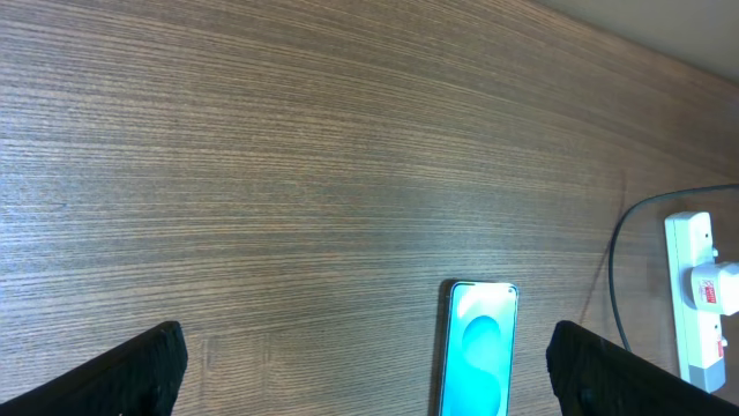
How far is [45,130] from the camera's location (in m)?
0.194

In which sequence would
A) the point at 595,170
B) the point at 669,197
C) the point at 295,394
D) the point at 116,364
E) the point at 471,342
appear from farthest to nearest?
the point at 669,197 > the point at 595,170 > the point at 471,342 > the point at 295,394 > the point at 116,364

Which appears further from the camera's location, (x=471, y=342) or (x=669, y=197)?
(x=669, y=197)

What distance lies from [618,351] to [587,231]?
1.142 ft

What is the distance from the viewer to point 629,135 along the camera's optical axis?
16.29 inches

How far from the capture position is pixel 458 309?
0.296 metres

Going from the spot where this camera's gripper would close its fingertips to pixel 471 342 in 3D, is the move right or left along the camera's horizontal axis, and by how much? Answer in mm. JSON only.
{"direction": "right", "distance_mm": 82}

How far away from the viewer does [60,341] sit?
7.65 inches

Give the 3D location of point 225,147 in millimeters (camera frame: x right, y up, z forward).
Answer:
(-90, 38, 232)

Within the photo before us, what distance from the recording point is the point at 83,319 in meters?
0.199

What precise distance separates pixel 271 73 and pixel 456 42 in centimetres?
16.0

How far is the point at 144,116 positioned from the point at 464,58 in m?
0.244

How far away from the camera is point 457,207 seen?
1.009 ft

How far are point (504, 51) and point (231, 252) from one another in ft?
0.937

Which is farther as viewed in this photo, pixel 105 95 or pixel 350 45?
pixel 350 45

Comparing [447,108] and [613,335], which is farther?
[613,335]

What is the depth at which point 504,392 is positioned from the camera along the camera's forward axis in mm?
312

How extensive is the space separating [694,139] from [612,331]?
0.281 metres

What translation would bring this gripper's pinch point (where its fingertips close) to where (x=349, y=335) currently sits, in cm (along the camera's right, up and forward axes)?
(-1.4, -5.5, 16.9)

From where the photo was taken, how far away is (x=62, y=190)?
0.645ft

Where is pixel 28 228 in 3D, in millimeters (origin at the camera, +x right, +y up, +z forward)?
(-176, -10, 190)

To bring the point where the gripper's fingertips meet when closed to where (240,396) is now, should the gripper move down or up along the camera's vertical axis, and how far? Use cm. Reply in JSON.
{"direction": "down", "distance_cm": 8.3}

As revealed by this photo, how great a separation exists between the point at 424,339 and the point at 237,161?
19.0 cm

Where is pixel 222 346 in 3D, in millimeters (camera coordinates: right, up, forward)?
(-91, -84, 228)

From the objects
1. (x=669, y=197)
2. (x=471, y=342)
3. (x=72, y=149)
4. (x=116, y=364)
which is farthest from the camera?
(x=669, y=197)

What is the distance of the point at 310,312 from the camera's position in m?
0.252

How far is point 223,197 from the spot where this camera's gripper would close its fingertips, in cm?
16.8
